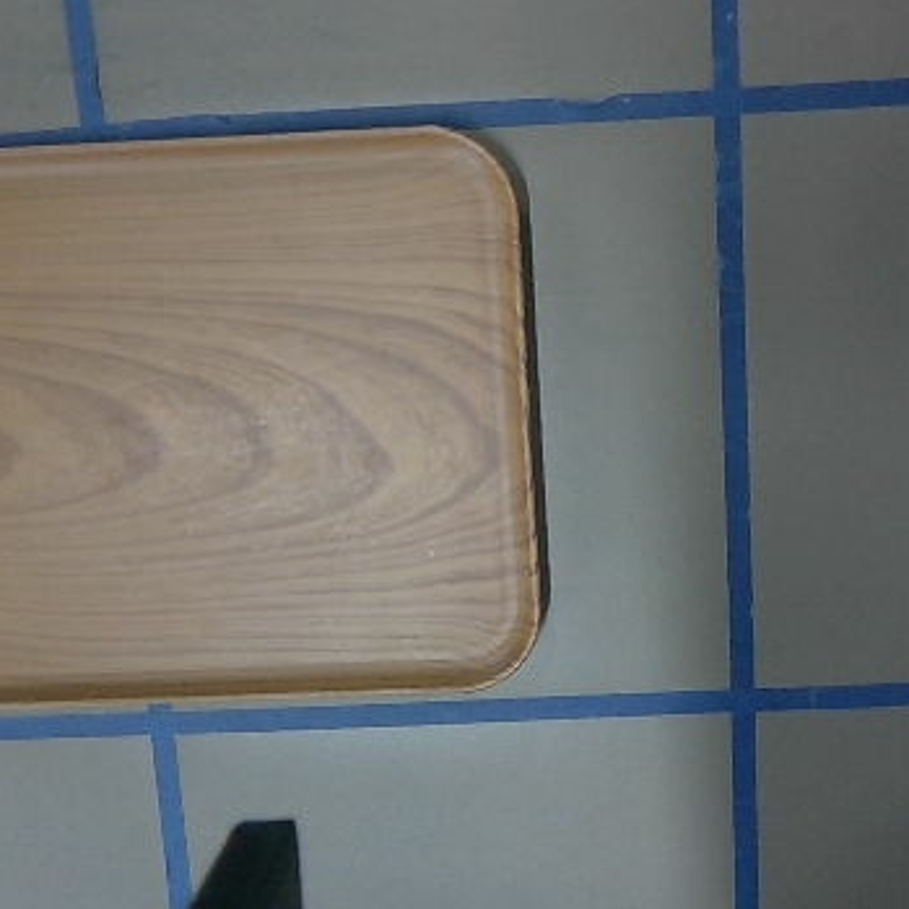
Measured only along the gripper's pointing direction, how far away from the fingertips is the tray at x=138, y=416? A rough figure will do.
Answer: Around 33cm forward.
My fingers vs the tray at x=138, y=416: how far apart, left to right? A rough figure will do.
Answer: Around 19cm left.
